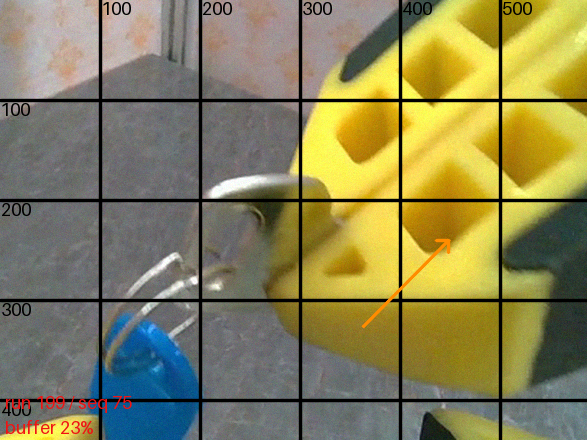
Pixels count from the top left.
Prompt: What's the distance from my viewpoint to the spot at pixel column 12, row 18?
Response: 61.2 centimetres.

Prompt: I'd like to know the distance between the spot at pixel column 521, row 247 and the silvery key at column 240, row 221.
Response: 3.4 centimetres.

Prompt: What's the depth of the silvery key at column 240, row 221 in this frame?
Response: 7.4 centimetres.

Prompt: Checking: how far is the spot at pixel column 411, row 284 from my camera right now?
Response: 7.3 centimetres.

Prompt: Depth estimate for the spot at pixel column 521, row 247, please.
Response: 6.7 centimetres.

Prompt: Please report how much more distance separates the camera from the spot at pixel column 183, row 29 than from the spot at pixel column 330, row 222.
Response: 76.9 centimetres.

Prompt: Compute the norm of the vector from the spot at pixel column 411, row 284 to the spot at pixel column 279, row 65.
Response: 79.0 centimetres.

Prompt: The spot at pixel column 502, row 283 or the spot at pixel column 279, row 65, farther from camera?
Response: The spot at pixel column 279, row 65.

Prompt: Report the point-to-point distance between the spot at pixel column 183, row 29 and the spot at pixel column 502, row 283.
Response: 86.0 centimetres.

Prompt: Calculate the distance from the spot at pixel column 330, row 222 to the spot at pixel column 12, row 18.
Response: 65.7 centimetres.

